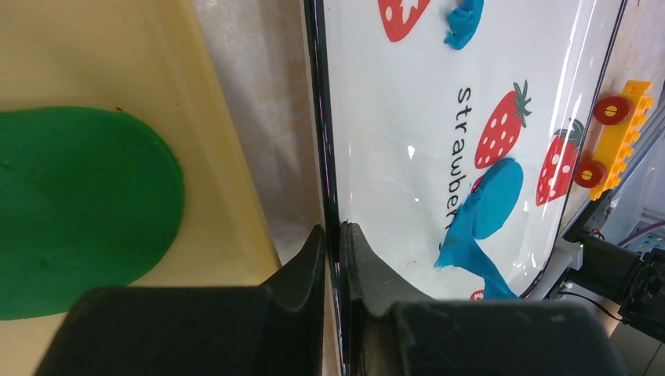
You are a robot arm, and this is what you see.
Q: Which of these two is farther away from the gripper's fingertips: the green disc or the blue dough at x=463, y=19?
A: blue dough
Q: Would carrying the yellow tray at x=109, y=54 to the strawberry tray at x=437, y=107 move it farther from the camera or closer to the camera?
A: farther
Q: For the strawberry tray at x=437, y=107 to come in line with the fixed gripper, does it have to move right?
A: No.
